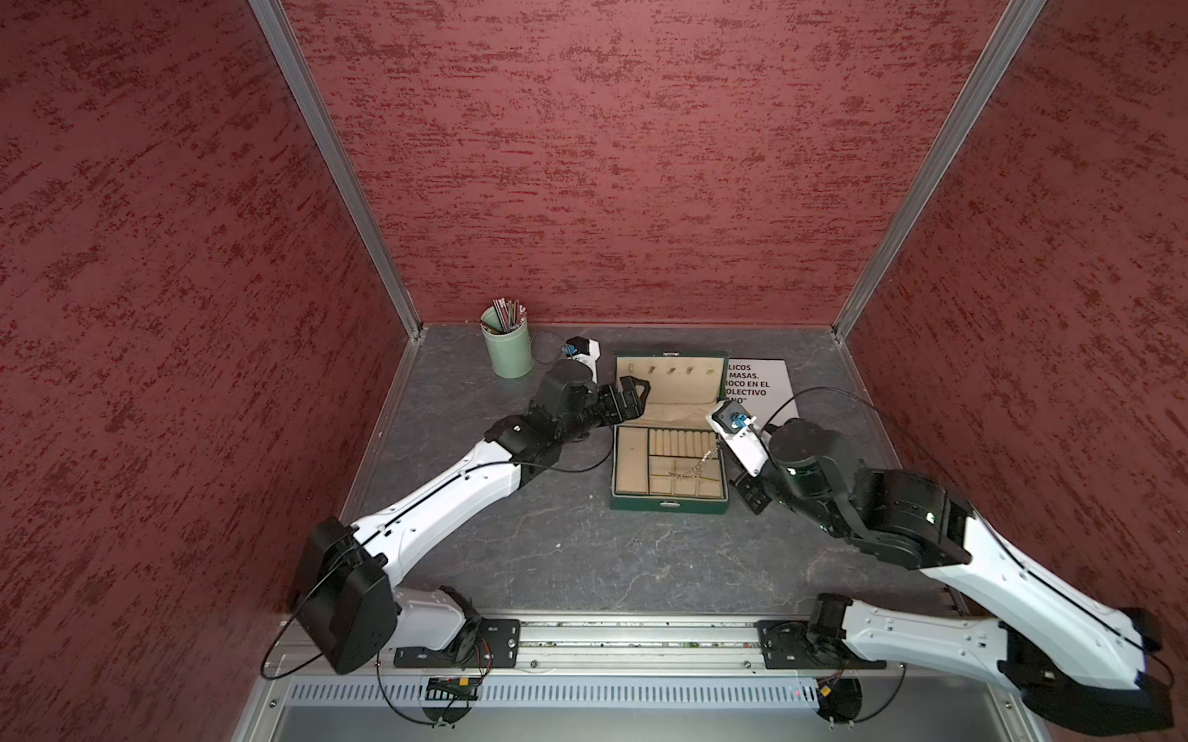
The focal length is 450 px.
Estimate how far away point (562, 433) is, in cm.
62.0
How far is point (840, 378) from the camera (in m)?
1.139
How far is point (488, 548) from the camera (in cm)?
86.0
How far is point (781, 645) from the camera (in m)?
0.749
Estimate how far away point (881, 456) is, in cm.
100.1
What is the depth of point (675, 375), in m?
0.930
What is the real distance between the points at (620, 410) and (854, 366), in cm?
84.4
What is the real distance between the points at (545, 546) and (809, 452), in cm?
59.7
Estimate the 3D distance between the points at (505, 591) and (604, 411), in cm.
40.1
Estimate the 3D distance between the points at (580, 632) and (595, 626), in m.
0.028
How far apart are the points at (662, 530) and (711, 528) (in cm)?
9.6
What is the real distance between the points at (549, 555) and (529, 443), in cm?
38.8
